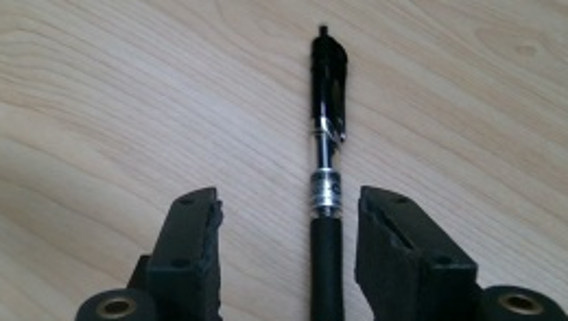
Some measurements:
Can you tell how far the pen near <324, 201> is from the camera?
Around 17.3 cm

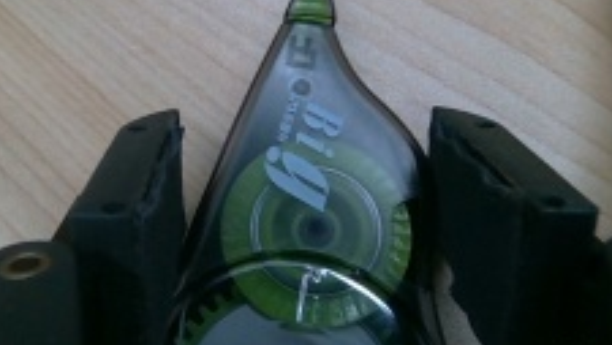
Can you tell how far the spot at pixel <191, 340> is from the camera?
Around 7.9 cm

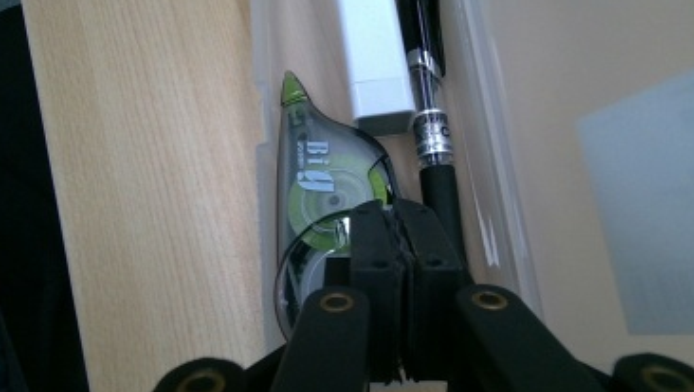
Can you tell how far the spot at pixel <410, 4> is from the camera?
Around 15.2 cm

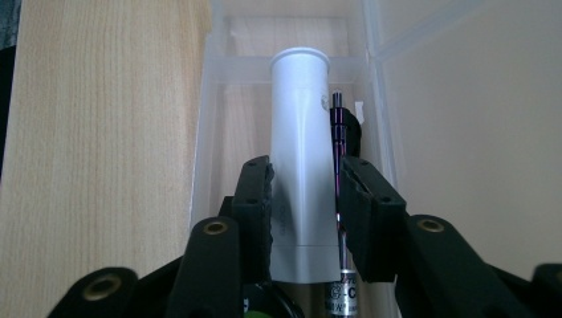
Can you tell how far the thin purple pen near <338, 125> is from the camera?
Around 11.1 cm

